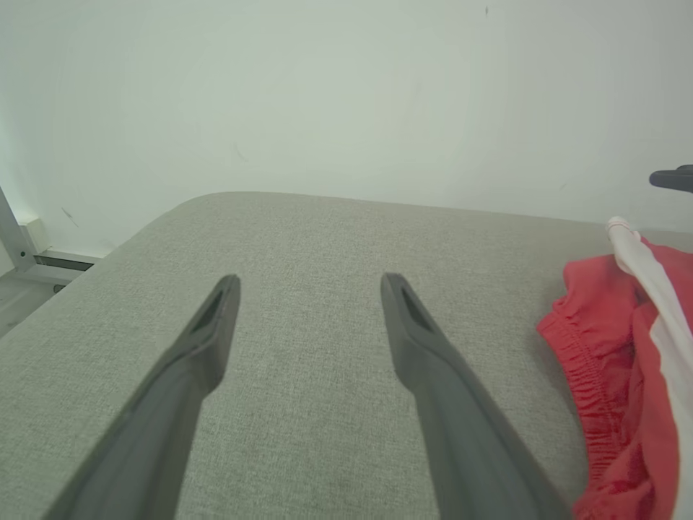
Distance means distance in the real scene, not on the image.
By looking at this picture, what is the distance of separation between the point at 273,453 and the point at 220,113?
623mm

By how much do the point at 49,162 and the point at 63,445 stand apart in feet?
2.711

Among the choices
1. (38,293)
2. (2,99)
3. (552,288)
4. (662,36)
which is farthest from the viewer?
(38,293)

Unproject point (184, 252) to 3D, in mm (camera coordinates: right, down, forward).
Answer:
(-176, -9, 365)

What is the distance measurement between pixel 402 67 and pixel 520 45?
0.565ft

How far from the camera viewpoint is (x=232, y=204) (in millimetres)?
486

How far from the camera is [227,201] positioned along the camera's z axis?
1.616 ft

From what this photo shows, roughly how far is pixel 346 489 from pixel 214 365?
0.144 meters

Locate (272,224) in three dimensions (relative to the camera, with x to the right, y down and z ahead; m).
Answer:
(-0.089, -0.043, 0.417)

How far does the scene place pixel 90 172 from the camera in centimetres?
73.3

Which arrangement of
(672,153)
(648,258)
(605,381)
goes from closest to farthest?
(605,381)
(648,258)
(672,153)

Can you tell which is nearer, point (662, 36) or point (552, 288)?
point (552, 288)

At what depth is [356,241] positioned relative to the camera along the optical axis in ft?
1.254

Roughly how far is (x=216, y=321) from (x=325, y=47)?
0.608m

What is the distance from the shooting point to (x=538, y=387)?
23.8 centimetres

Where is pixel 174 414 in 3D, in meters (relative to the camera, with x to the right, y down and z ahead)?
(-0.033, 0.030, 0.063)

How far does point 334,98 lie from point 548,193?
1.330 feet

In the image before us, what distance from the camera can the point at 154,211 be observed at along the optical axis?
0.759 m

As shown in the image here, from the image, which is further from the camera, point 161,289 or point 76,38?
point 76,38

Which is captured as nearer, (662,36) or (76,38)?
(662,36)

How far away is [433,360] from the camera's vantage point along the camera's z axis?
84 millimetres

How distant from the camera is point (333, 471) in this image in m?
0.189

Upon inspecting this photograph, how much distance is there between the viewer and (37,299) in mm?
847
